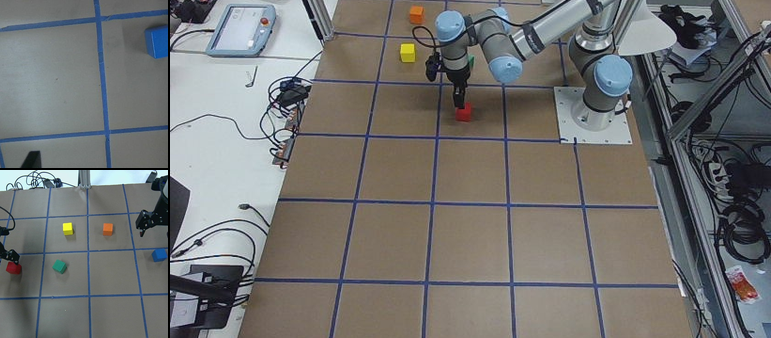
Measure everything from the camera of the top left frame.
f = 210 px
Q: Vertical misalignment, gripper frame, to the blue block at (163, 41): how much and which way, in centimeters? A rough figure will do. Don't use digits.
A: ten centimetres up
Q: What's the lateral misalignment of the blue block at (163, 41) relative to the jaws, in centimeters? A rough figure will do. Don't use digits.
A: eleven centimetres right
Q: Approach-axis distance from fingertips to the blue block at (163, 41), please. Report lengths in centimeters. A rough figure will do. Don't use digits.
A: twenty-two centimetres
